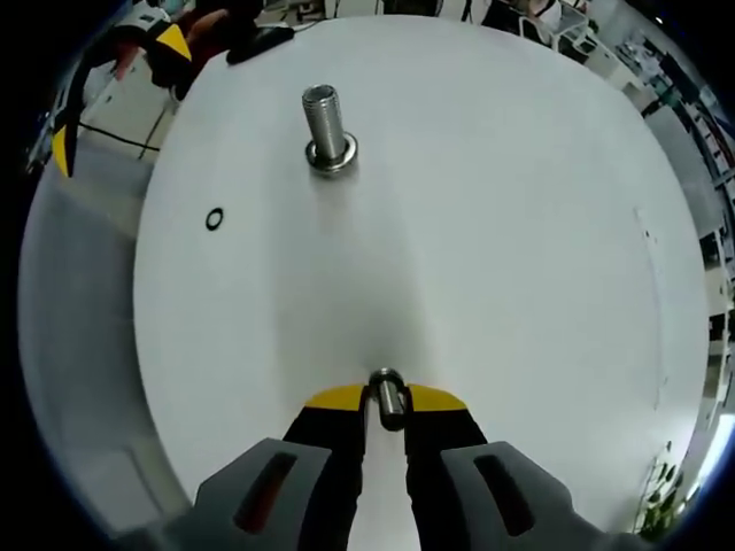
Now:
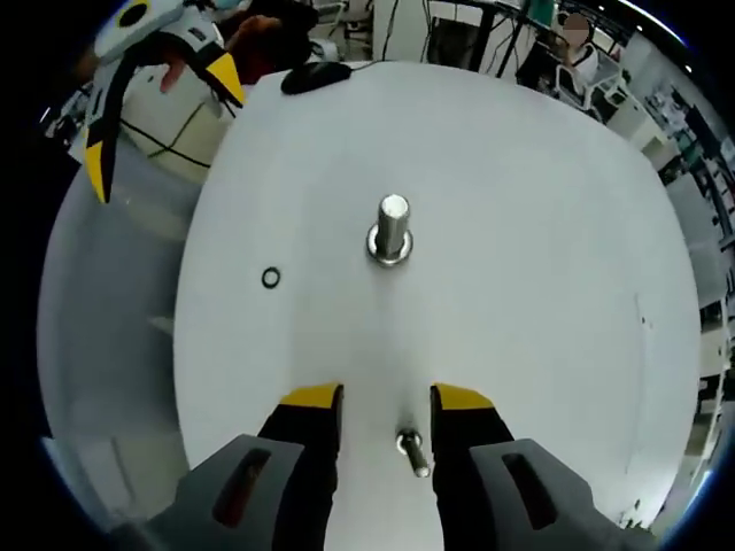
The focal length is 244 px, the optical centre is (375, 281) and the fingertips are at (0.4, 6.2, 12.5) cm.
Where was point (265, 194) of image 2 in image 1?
[211, 147]
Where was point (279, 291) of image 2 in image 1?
[223, 230]
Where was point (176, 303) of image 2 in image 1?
[134, 279]
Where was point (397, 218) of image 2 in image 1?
[322, 102]
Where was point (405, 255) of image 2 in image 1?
[351, 158]
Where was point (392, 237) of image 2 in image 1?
[327, 132]
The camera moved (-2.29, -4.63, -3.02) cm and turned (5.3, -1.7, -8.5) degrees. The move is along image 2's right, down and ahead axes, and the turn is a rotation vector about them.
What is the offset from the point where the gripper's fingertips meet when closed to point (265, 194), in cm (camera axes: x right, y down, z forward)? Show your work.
In image 1: (211, 147)
Lens distortion: too large to triangulate
Depth by eye ≈ 21.4 cm
Right of the camera ≈ -10.9 cm
Down from the camera ≈ -8.6 cm
From the fingertips = (right, down, depth) - fingertips = (-10.9, -8.6, 21.4) - (0.4, 6.2, 12.5) = (-11.3, -14.8, 8.9) cm
Would the fingertips close on that exact spot? no
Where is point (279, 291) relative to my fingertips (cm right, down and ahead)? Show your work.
In image 1: (223, 230)
Lens distortion: too large to triangulate
Depth by eye ≈ 18.8 cm
Right of the camera ≈ -7.8 cm
Down from the camera ≈ 0.9 cm
From the fingertips = (right, down, depth) - fingertips = (-7.8, 0.9, 18.8) - (0.4, 6.2, 12.5) = (-8.2, -5.3, 6.3) cm
Would the fingertips close on that exact spot? no
